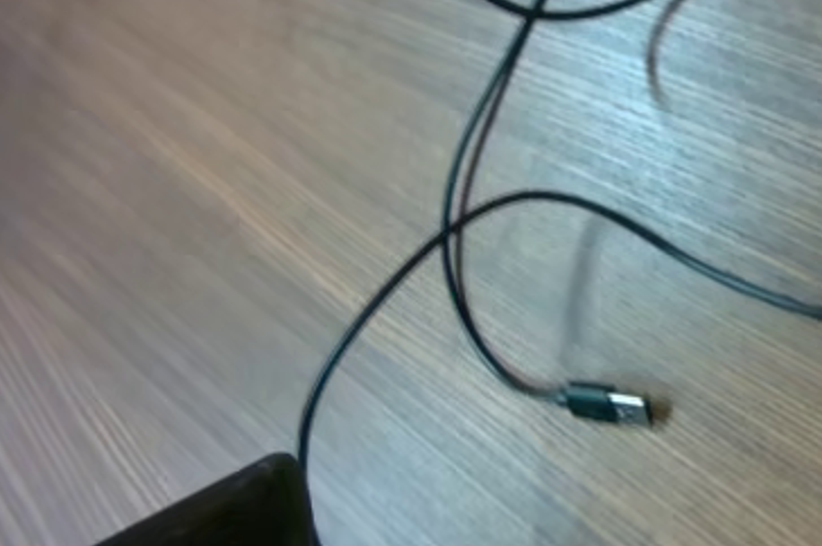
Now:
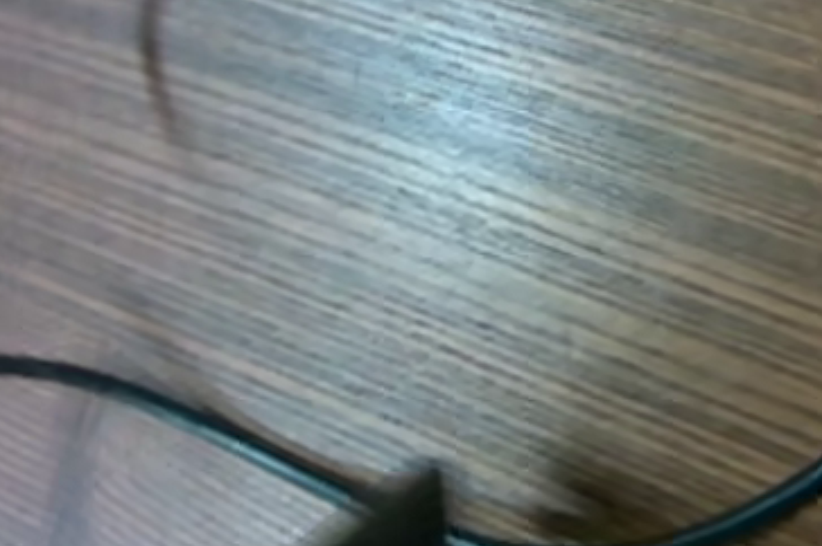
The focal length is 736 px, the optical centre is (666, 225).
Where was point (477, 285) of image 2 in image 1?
[815, 189]
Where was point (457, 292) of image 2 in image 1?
[804, 191]
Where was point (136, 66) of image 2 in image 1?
[642, 69]
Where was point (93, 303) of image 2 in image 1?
[607, 184]
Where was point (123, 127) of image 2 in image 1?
[632, 99]
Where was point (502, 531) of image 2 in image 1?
[816, 303]
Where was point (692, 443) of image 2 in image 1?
out of view
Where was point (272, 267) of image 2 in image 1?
[705, 172]
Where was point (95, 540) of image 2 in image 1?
[595, 300]
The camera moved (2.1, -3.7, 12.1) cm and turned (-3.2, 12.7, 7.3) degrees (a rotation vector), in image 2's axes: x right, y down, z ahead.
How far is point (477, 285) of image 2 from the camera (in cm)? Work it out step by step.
Same point in image 1: (815, 189)
Lens distortion: small
With the camera's turn undone = (815, 189) rotated by (3.2, -12.7, -7.3) degrees = (642, 141)
Shift in x = 642 - 477 = 165 px
Pixels from centre = 642 - 666 = -24 px
Depth = (focal length · move right - pixels from centre · move ahead) / shift = (736 · 2.1 - (-24) · 12.1) / 165 = (1545.6 - (-290.4)) / 165 = 1836 / 165 = 11.1 cm
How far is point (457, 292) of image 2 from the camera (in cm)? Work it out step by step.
Same point in image 1: (804, 191)
Lens distortion: small
With the camera's turn undone = (804, 191) rotated by (3.2, -12.7, -7.3) degrees = (632, 144)
Shift in x = 632 - 457 = 175 px
Pixels from centre = 632 - 666 = -34 px
Depth = (focal length · move right - pixels from centre · move ahead) / shift = (736 · 2.1 - (-34) · 12.1) / 175 = (1545.6 - (-411.4)) / 175 = 1957 / 175 = 11.2 cm
